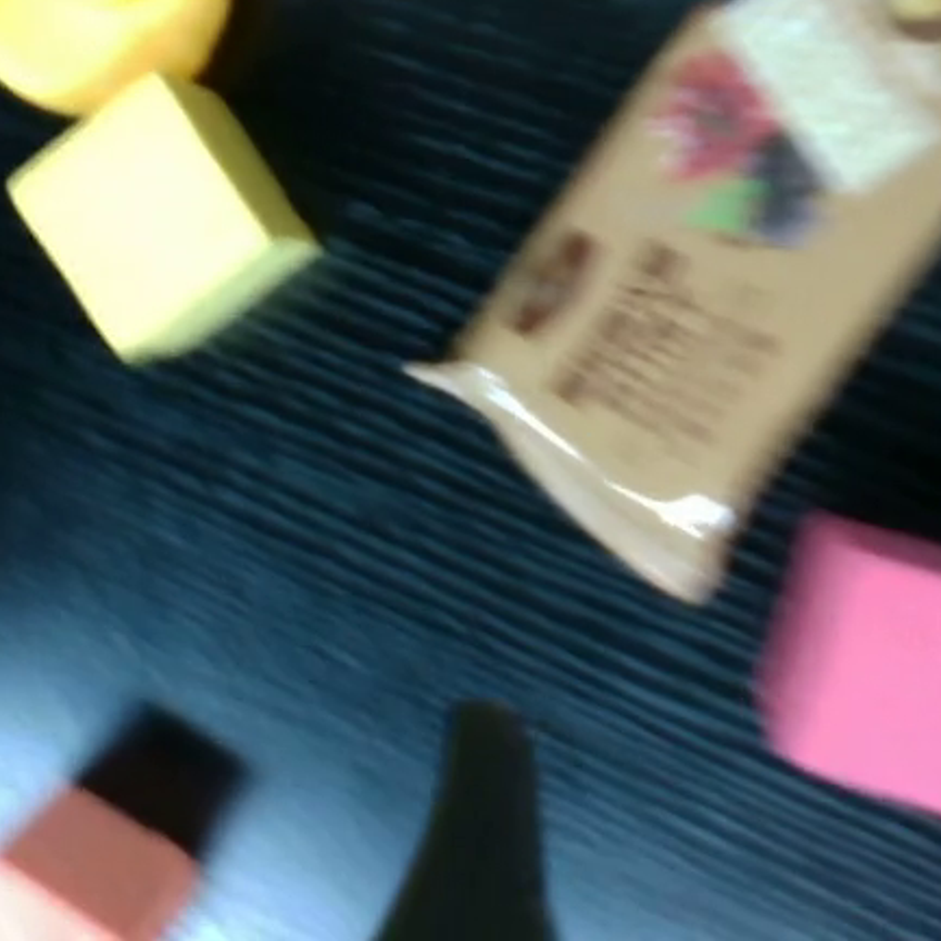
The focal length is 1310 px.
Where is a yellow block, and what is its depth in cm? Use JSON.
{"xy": [159, 211], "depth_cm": 23.1}
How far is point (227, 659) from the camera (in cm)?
27.7
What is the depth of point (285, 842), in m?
0.279
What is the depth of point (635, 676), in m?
0.256
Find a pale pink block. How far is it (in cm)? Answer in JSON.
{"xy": [894, 659], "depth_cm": 21.7}
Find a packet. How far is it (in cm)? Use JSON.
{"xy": [579, 353], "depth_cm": 23.2}
